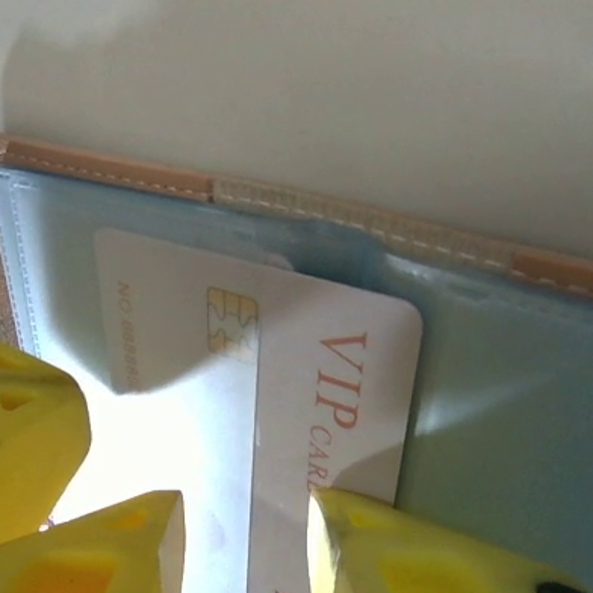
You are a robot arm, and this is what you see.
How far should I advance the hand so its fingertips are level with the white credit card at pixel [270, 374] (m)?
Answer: 0.007 meters along the approach axis.
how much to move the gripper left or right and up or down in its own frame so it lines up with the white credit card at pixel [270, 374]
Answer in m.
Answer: Move 0.003 meters to the right and 0.023 meters up.
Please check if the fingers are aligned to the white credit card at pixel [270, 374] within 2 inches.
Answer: yep
